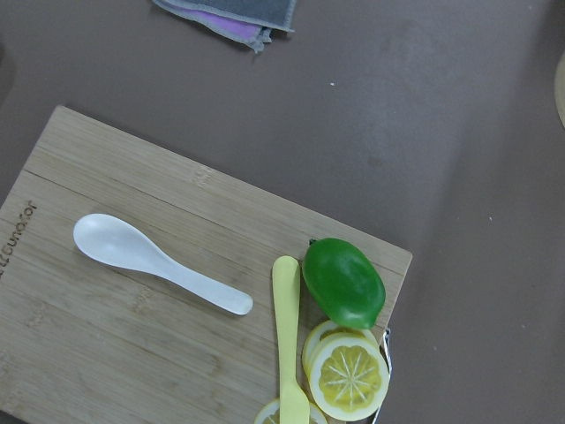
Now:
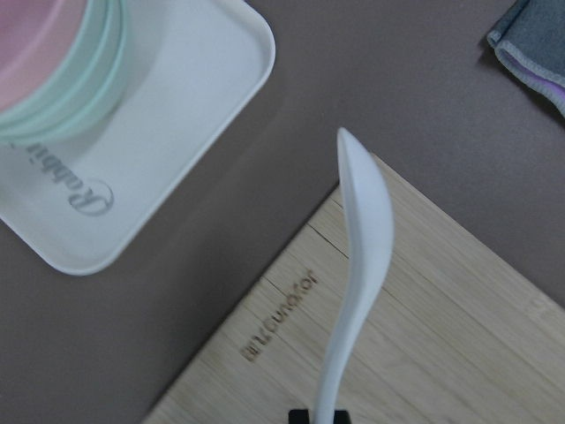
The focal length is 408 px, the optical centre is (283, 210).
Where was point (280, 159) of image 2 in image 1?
out of view
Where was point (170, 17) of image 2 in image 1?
out of view
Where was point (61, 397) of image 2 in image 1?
out of view
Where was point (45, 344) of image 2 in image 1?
out of view
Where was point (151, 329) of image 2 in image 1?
out of view
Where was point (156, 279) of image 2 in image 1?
out of view
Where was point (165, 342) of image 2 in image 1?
out of view
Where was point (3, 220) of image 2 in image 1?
out of view
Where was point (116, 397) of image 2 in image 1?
out of view
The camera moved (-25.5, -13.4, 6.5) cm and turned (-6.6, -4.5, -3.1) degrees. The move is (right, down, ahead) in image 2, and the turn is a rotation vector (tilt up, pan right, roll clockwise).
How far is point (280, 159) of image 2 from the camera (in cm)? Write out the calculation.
Match in image 1: out of view, so can't triangulate
Depth by eye ≈ 30.7 cm
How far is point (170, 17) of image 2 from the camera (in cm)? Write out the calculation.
Match in image 1: out of view, so can't triangulate
Depth by eye ≈ 31.2 cm
